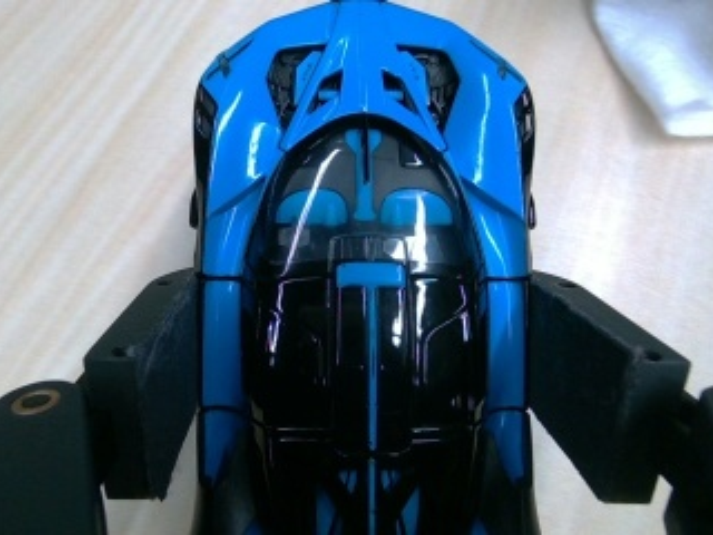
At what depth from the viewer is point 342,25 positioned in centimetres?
9.0

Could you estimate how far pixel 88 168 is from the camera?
0.144 meters

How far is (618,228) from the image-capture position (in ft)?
0.472

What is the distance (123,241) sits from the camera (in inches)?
5.39

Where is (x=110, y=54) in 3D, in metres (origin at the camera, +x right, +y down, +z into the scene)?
(-0.085, -0.073, 0.159)

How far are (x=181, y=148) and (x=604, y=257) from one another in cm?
12.9

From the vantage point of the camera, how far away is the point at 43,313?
5.09 inches

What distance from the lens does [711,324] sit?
0.445ft

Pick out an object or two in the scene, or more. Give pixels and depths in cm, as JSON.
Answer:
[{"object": "blue toy car", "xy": [362, 279], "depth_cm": 7.2}]

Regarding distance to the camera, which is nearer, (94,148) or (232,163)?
(232,163)

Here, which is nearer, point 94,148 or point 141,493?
point 141,493

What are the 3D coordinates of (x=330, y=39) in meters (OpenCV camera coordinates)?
(-0.005, -0.042, 0.090)

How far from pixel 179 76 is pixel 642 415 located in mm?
156

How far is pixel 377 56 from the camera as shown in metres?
0.089

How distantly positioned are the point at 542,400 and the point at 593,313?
0.059 feet

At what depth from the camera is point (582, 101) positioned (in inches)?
6.20

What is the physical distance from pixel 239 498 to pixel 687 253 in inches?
5.34

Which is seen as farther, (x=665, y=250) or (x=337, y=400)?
(x=665, y=250)
